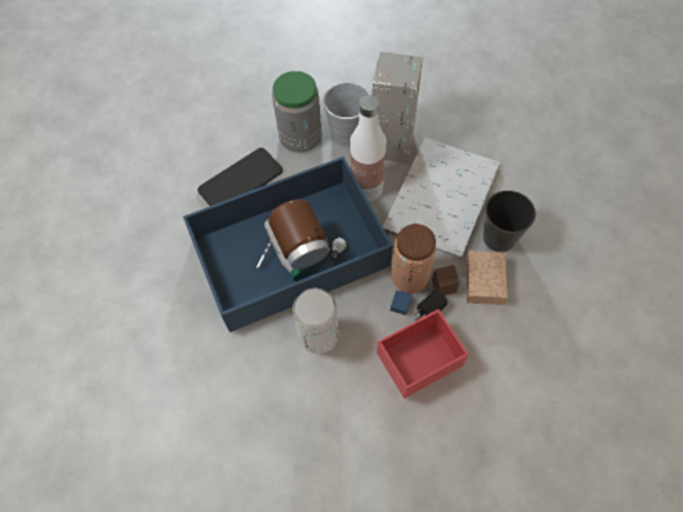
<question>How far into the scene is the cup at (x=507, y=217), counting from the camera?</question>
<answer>1099 mm</answer>
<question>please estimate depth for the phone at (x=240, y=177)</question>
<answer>1172 mm</answer>
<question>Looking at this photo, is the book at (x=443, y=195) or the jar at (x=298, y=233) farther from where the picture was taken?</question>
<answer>The book</answer>
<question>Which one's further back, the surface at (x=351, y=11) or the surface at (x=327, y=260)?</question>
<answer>The surface at (x=351, y=11)</answer>
